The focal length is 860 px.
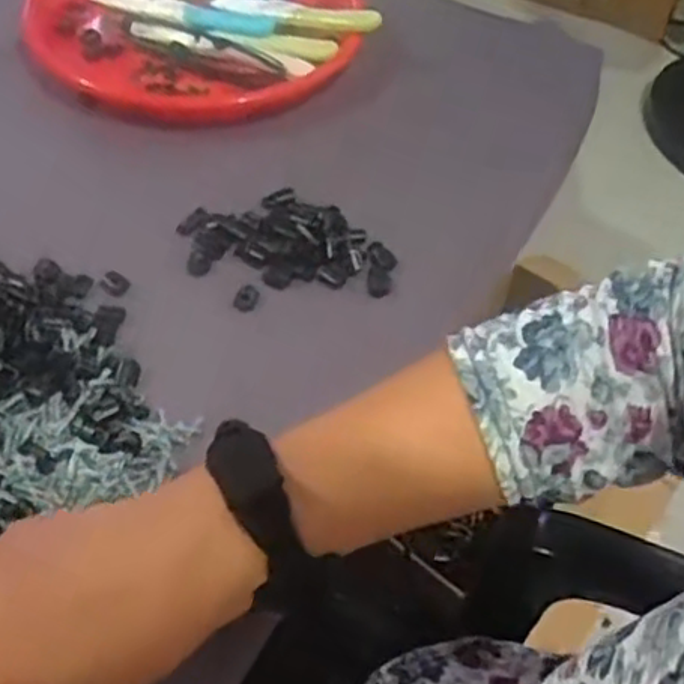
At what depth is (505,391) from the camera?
0.329m

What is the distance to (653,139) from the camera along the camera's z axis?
1.556 metres

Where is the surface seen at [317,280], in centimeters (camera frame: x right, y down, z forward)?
(-1.4, -3.8, 52.4)

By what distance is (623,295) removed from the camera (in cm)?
33.6

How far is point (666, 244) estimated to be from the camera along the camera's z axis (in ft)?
4.850

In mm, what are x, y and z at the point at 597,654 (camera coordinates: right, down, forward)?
(93, 114, 315)

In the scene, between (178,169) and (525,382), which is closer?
(525,382)

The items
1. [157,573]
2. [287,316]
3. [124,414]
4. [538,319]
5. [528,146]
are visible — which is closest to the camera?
[157,573]

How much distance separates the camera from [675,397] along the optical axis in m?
0.327

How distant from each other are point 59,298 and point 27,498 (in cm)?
13.2

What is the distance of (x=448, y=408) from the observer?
0.330 meters

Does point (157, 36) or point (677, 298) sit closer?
point (677, 298)

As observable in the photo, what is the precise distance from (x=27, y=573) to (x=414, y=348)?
0.280 meters

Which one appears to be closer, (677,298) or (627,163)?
(677,298)

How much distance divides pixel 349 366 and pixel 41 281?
0.186 meters

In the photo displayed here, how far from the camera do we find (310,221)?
54.2 cm

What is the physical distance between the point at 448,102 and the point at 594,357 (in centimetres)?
43.1

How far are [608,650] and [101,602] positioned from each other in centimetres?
18.0

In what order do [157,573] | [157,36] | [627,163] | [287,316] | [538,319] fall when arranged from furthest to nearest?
1. [627,163]
2. [157,36]
3. [287,316]
4. [538,319]
5. [157,573]

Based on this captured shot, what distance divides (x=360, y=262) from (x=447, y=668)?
240mm

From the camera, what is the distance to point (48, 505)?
40.9 centimetres

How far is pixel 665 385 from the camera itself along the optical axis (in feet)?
1.056

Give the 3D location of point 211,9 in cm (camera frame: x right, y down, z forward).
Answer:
(-10.5, -26.7, 68.6)
